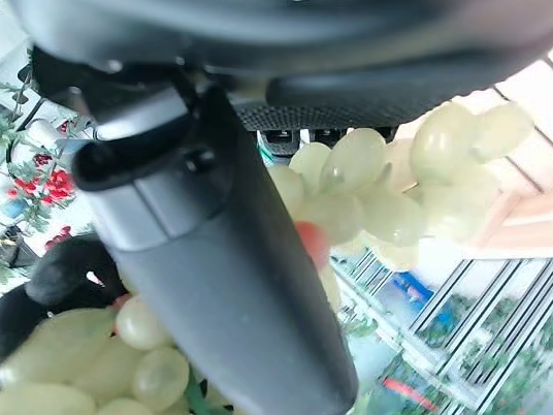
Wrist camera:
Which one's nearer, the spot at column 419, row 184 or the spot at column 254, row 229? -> The spot at column 254, row 229
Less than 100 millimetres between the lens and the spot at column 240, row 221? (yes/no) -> Yes
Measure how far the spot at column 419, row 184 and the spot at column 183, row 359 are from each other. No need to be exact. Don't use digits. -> One hundred six millimetres
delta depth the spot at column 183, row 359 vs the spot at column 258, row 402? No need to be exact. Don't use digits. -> Twenty millimetres
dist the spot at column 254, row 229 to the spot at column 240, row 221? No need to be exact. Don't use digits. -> Four millimetres
